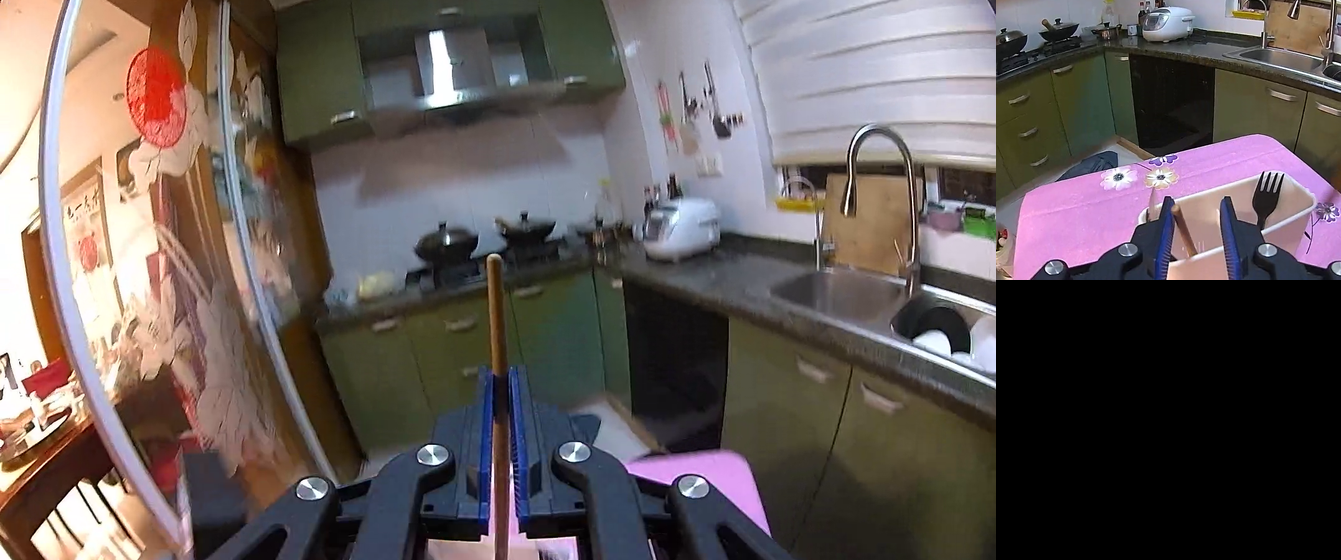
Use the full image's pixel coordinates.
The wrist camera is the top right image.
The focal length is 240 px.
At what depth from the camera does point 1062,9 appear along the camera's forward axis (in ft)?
5.42

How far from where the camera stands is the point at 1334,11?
2.685ft

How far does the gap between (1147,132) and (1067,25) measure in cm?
95.1

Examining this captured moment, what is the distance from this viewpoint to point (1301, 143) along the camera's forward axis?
829mm

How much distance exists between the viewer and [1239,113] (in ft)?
3.25

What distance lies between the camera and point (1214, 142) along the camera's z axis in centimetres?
117.7

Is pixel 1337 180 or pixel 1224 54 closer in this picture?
pixel 1337 180

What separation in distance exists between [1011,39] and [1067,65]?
1.394 ft

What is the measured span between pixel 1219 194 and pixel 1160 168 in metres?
0.28

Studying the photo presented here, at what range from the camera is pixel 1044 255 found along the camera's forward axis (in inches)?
12.43

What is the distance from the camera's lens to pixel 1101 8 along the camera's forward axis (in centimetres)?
190.1

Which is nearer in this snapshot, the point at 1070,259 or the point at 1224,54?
the point at 1070,259

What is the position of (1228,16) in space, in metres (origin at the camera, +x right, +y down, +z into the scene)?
(0.374, -0.812, 1.404)

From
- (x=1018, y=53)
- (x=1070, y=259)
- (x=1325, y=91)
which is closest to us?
(x=1070, y=259)

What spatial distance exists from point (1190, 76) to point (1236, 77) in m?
0.25

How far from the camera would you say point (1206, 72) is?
102.9 cm

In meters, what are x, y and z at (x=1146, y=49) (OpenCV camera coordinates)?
(-0.128, -0.501, 1.270)
